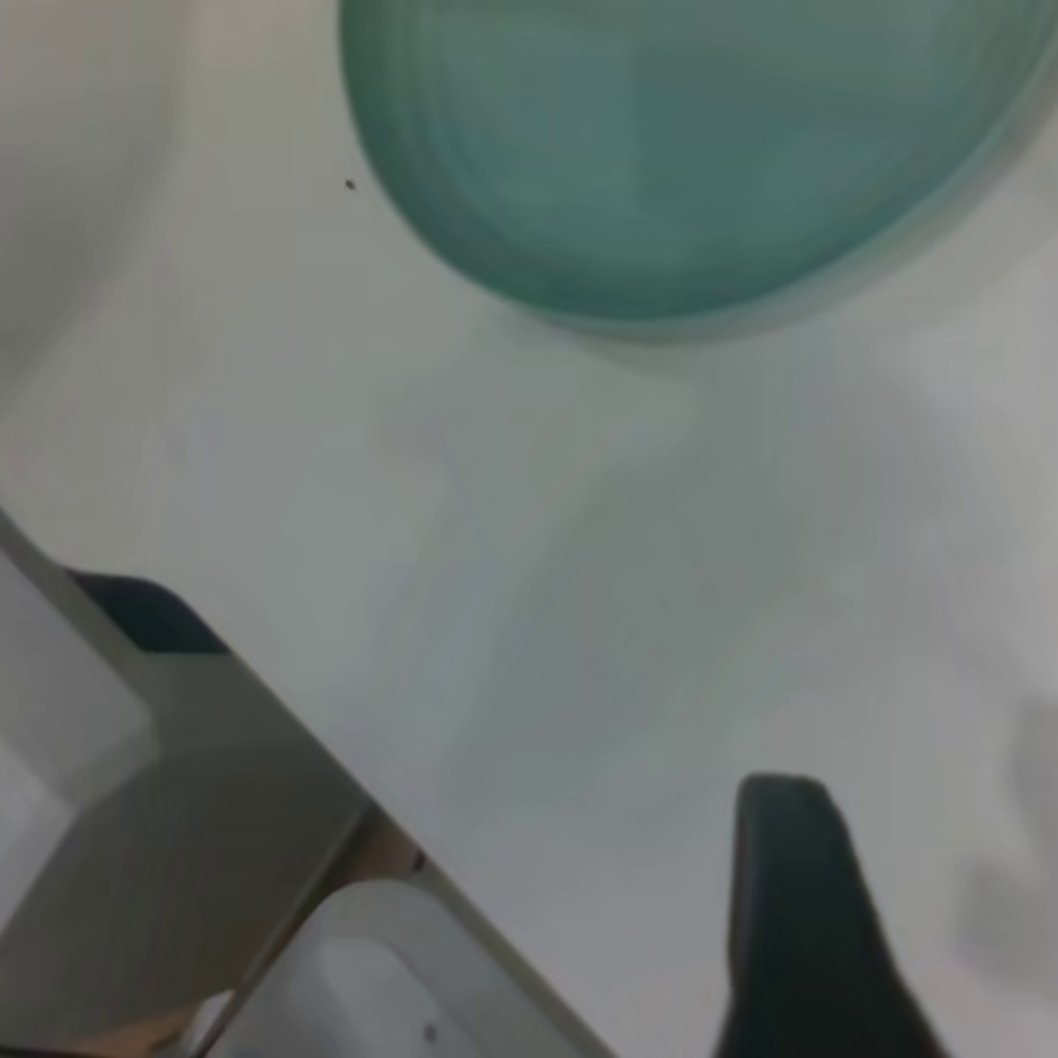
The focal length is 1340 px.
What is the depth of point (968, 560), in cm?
30.8
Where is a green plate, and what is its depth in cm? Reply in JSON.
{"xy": [611, 159], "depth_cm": 35.5}
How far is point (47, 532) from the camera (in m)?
0.440
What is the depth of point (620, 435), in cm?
35.0
